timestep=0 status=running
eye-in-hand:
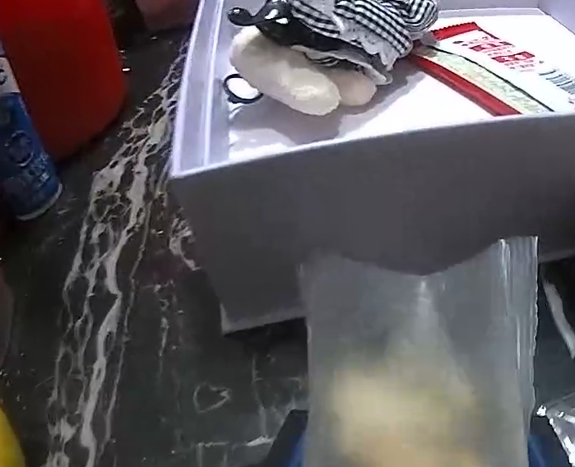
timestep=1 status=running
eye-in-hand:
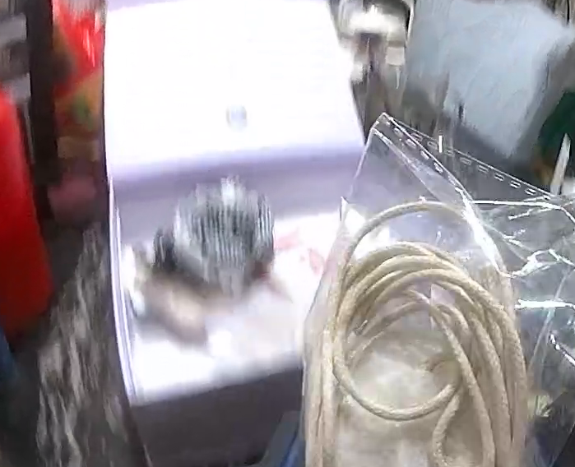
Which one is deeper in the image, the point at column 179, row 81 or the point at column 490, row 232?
The point at column 179, row 81

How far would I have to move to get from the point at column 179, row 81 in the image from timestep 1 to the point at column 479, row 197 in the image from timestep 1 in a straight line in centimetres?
36.7 centimetres

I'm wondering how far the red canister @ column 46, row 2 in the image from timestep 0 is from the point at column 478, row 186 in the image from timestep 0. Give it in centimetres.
20.5 centimetres

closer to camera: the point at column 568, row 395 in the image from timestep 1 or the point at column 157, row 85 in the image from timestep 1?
The point at column 568, row 395 in the image from timestep 1

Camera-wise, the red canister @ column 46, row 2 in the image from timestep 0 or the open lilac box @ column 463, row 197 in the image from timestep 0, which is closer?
The open lilac box

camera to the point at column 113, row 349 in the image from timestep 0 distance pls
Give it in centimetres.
15.7 centimetres

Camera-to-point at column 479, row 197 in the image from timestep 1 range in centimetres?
10.6 centimetres

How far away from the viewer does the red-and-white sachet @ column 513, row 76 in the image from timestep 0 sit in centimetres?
21.2 centimetres

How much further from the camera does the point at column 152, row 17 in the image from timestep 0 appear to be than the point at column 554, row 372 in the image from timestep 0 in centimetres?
21.8 centimetres

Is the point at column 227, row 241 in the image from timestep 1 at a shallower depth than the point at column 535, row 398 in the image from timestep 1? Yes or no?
No

